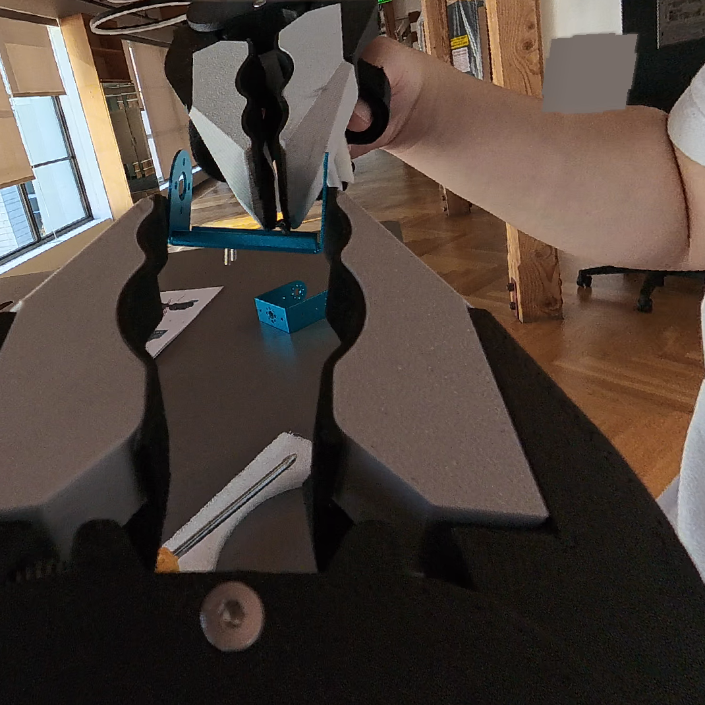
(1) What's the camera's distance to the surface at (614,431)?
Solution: Somewhere near 210.1cm.
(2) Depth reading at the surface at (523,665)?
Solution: I'd estimate 5.7cm.
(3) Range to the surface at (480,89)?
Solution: Around 30.4cm.
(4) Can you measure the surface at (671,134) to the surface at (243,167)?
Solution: Close to 29.5cm.
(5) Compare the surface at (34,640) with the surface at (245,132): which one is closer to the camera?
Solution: It looks like the surface at (34,640) is nearer.
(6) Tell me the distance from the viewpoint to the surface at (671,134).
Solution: It's about 33.7cm away.
